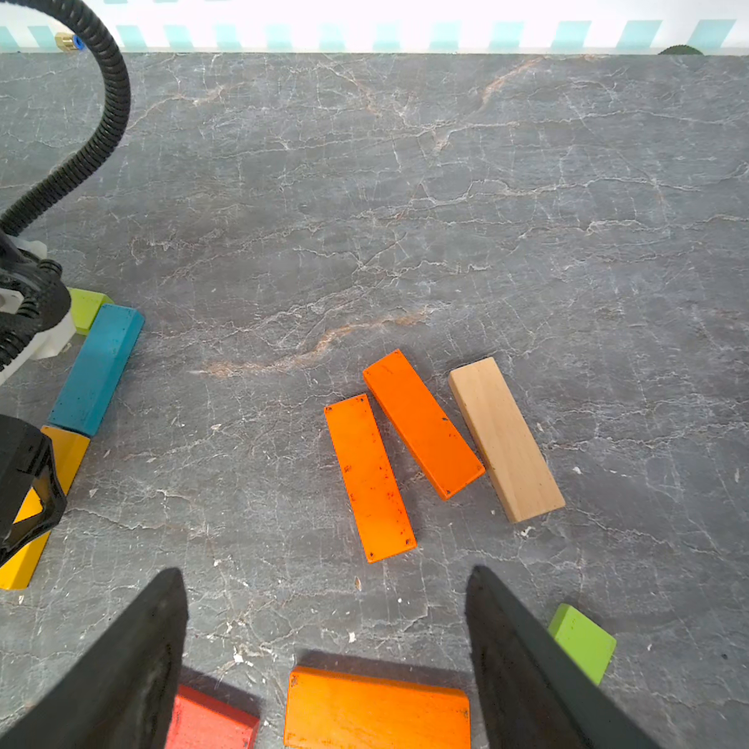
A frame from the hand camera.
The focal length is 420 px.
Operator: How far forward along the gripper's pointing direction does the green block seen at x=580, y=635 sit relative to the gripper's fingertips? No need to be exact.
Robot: Roughly 7 centimeters.
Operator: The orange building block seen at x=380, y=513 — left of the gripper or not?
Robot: No
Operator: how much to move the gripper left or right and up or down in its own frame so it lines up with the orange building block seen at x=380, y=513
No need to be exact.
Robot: Go 3 centimeters to the right and 9 centimeters down.
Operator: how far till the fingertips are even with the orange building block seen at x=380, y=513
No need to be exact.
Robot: I'd say 12 centimeters.
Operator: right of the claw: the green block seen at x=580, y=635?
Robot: Yes
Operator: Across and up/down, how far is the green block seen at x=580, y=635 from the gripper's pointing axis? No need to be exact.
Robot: To center the green block seen at x=580, y=635 on the tool axis, the gripper moves 13 centimeters to the right and 12 centimeters down.
